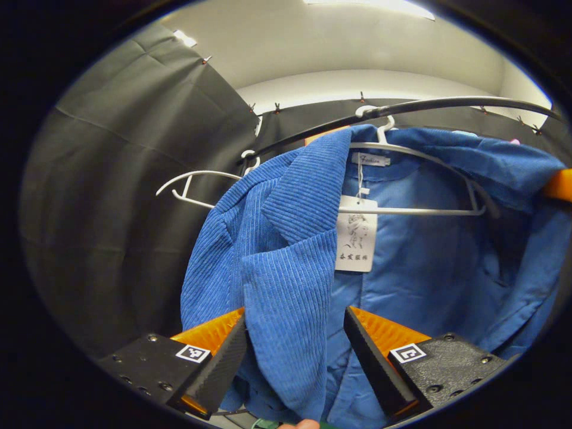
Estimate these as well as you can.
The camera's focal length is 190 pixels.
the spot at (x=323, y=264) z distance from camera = 14.4 centimeters.
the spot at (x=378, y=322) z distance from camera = 10.3 centimeters.
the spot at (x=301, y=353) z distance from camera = 11.1 centimeters.
